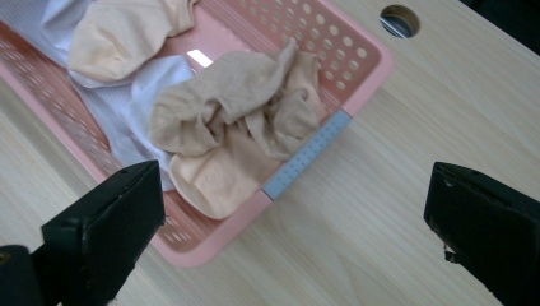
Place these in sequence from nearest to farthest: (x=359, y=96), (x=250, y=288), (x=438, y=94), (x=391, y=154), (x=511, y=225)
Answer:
(x=511, y=225) → (x=359, y=96) → (x=250, y=288) → (x=391, y=154) → (x=438, y=94)

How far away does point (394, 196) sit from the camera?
261mm

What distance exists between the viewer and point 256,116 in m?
0.221

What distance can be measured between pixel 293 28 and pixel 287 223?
180 millimetres

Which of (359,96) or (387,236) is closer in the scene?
(359,96)

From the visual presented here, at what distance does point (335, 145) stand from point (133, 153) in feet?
0.607

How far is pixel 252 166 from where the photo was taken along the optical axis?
0.823 feet

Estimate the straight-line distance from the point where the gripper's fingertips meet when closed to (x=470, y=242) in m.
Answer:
0.062

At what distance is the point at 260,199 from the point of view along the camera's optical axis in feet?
0.549

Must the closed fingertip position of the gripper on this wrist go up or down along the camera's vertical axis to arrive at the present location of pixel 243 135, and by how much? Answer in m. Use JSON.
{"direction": "up", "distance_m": 0.022}

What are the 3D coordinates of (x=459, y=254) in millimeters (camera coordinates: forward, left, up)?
(77, -53, -29)

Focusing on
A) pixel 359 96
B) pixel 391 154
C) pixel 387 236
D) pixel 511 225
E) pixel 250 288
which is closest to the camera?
pixel 511 225

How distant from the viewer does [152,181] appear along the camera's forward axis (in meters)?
0.084

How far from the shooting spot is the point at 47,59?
0.268 m

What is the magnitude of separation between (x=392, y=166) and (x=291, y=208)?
0.110 metres

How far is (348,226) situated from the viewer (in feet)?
0.816

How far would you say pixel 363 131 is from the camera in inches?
10.97

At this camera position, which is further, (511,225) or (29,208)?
(29,208)

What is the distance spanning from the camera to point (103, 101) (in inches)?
10.08

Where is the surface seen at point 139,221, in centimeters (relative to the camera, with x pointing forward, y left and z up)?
(7.7, 3.6, -1.9)

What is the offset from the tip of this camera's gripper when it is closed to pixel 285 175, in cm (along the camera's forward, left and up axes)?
(6.0, -0.1, -0.7)

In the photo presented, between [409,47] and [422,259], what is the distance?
22.8 cm

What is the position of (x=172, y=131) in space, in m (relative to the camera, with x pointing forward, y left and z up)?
(0.230, 0.081, 0.017)

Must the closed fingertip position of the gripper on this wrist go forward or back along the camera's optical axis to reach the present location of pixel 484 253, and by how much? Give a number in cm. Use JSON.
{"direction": "back", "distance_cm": 4.3}

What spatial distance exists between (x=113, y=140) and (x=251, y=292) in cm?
17.1

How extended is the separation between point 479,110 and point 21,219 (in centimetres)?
45.3

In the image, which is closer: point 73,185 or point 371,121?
point 73,185
